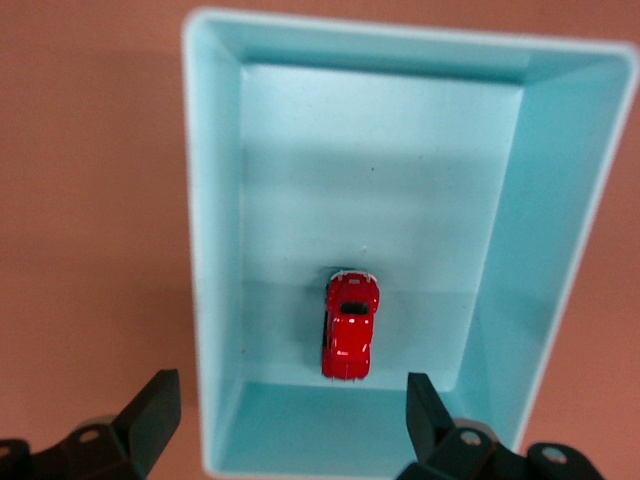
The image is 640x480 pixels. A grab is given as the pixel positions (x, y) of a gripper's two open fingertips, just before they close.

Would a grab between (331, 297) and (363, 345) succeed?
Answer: No

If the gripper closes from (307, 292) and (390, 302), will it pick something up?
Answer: Yes

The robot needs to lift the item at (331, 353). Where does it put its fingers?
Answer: [[315, 321], [379, 323]]

